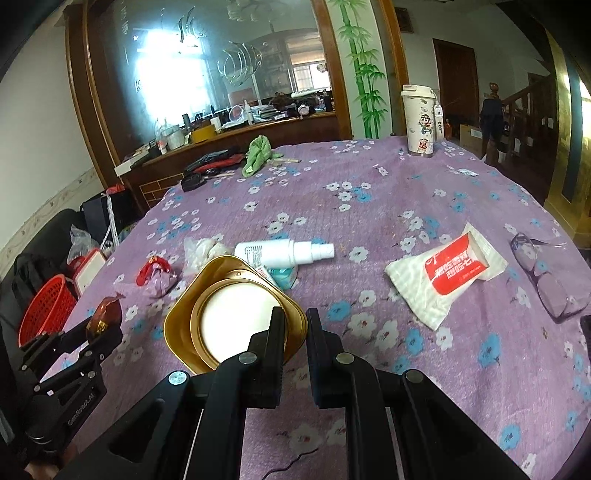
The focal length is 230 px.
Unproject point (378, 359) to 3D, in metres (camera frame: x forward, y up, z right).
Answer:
(0.151, -0.080, 0.066)

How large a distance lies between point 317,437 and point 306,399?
1.24 inches

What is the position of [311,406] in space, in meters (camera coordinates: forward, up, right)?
(0.136, -0.108, 0.015)

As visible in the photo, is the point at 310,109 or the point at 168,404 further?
the point at 310,109

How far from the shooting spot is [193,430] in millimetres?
53

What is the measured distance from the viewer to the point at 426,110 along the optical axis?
1.253ft

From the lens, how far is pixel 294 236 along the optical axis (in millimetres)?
300

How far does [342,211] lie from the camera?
325mm

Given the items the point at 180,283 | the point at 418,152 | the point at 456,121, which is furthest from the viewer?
the point at 456,121

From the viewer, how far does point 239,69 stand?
74.4cm

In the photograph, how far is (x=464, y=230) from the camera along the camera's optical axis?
0.18 m

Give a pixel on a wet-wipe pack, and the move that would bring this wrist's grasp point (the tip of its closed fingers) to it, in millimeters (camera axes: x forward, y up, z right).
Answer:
(447, 273), offset (39, 20, 139)

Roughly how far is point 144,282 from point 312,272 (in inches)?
8.58

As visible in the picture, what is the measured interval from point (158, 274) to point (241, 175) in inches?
14.66

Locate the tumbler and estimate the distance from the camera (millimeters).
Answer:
(422, 121), 405 millimeters

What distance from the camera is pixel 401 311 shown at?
17.8 cm

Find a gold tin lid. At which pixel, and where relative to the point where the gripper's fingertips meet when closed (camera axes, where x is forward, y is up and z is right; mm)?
(221,314), offset (-5, 2, -42)

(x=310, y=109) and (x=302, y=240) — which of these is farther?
(x=310, y=109)

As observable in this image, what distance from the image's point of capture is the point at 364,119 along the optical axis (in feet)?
2.72

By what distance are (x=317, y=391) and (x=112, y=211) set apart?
128.6cm
